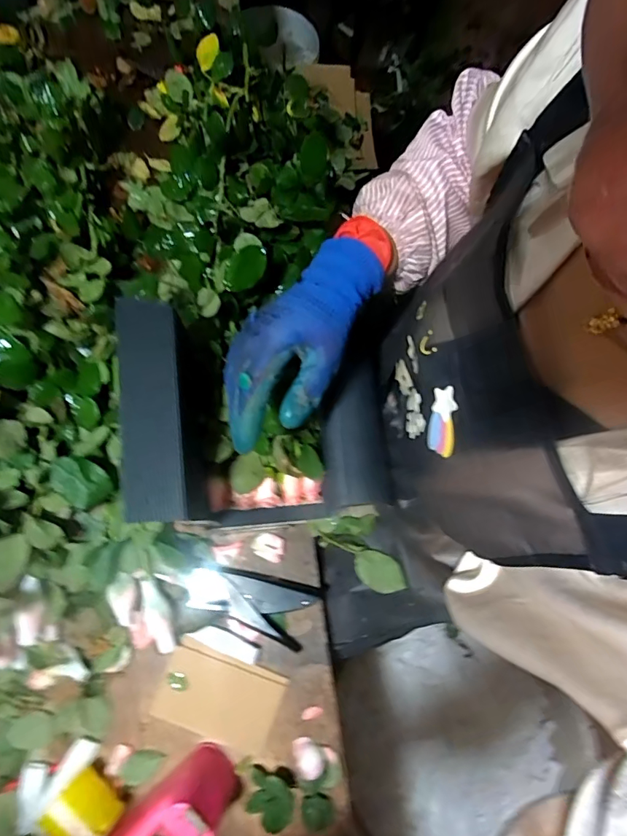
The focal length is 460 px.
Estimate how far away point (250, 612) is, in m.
0.537
